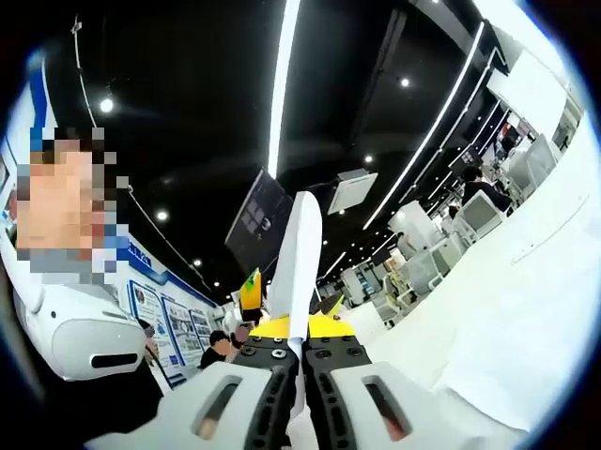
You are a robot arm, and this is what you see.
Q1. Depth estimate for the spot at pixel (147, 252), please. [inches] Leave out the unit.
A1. 86

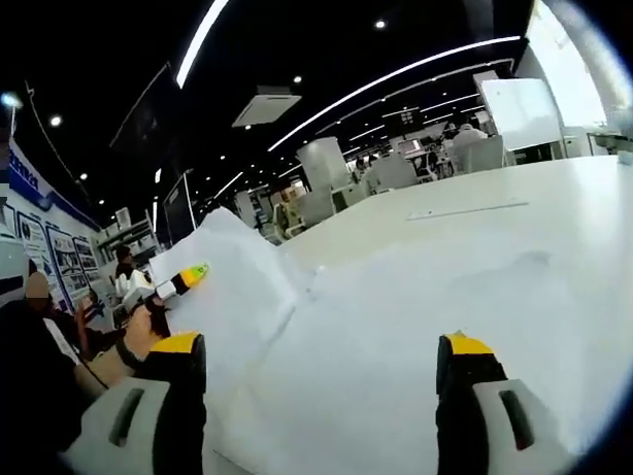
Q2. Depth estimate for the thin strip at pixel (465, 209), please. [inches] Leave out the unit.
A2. 15

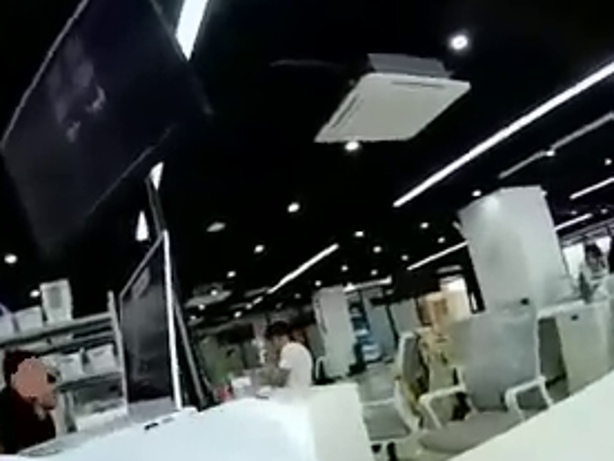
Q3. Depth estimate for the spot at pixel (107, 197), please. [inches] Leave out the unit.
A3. 29

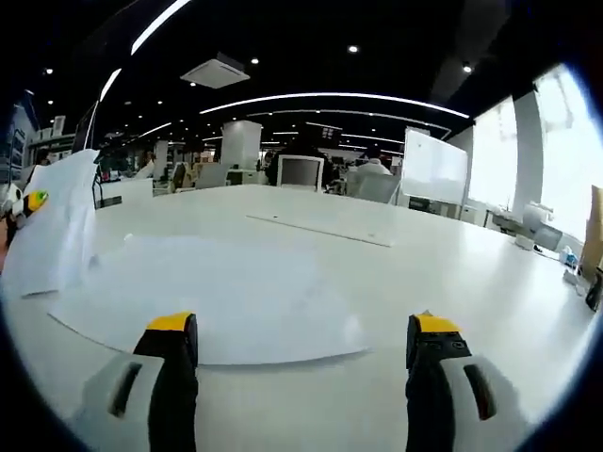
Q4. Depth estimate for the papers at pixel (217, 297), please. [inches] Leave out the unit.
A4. 6

